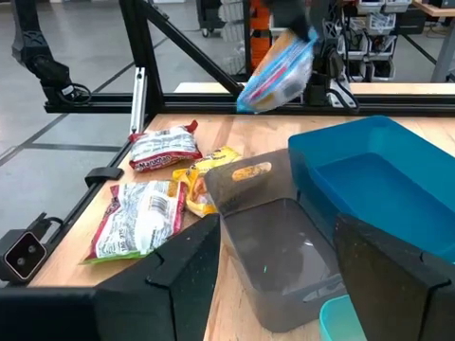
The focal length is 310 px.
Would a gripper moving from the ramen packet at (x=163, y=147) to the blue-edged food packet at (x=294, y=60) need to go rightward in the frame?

Yes

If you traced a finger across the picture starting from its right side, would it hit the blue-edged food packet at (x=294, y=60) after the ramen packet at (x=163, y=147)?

No

